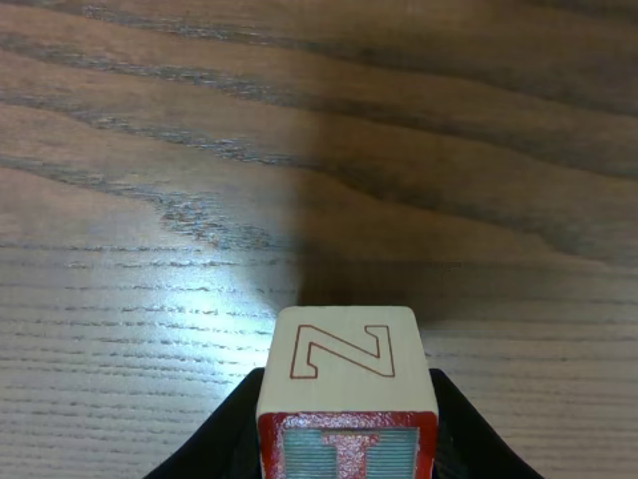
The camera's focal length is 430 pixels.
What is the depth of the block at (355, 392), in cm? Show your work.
Actual span ≈ 2.9 cm
Opposite edges: (261, 392), (433, 392)
Apparent span = 433 - 261 = 172 px
Depth = focal length · actual span / apparent span = 430 · 2.9 / 172 = 7.2 cm
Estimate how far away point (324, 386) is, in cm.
7.4
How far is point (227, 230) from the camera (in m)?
0.104
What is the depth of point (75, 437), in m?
0.122
